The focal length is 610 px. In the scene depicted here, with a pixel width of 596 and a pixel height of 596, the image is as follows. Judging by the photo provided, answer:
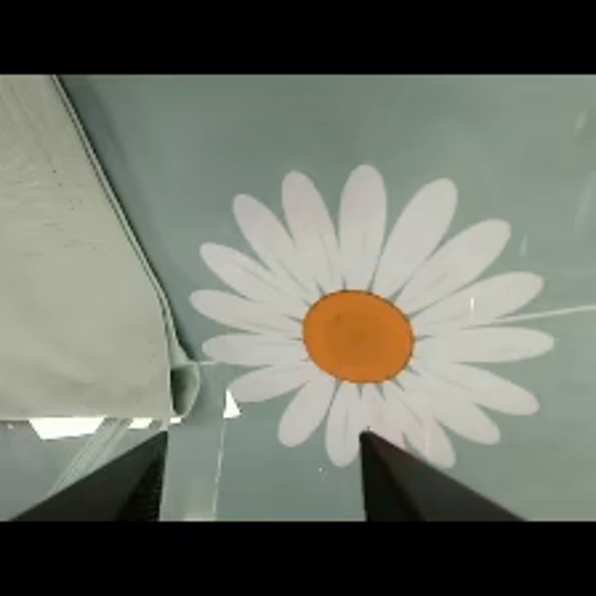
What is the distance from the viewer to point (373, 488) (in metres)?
0.180

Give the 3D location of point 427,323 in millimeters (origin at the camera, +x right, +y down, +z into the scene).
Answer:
(57, -3, 206)

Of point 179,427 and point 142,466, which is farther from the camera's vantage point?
point 179,427

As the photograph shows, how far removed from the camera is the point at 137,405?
27.7cm

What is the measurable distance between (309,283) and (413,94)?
0.229 feet

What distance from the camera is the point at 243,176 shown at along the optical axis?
7.71 inches

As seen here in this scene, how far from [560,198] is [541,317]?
0.127 ft

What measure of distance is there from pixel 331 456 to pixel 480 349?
8.5 centimetres

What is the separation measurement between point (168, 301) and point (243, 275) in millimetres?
36

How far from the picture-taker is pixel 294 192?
0.193 metres

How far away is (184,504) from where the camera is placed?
31.0 centimetres

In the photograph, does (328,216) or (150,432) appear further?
(150,432)

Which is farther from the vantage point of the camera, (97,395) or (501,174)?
(97,395)

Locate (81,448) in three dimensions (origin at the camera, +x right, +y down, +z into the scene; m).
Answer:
(-0.090, 0.059, 0.310)

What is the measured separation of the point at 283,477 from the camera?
0.278 metres

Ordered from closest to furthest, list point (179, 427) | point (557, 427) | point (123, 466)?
1. point (123, 466)
2. point (557, 427)
3. point (179, 427)

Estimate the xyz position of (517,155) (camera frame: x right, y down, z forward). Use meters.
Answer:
(0.072, -0.049, 0.170)

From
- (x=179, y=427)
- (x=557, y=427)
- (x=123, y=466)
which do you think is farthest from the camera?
(x=179, y=427)

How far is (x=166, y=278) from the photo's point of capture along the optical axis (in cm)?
22.9

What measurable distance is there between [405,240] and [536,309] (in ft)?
0.152

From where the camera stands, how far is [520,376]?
8.18 inches

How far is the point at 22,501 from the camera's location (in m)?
0.353

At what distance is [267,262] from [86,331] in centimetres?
9.2
